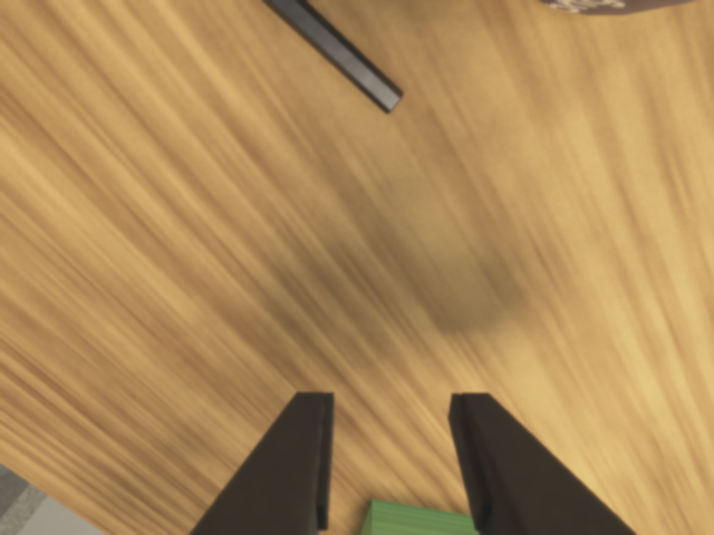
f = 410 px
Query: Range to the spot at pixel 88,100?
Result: 4.1 inches.
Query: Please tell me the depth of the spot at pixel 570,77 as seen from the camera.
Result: 3.8 inches.
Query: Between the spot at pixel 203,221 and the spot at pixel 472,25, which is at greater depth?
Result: The spot at pixel 203,221.
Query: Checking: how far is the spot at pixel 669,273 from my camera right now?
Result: 4.7 inches.
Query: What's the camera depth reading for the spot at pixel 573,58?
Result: 3.7 inches.
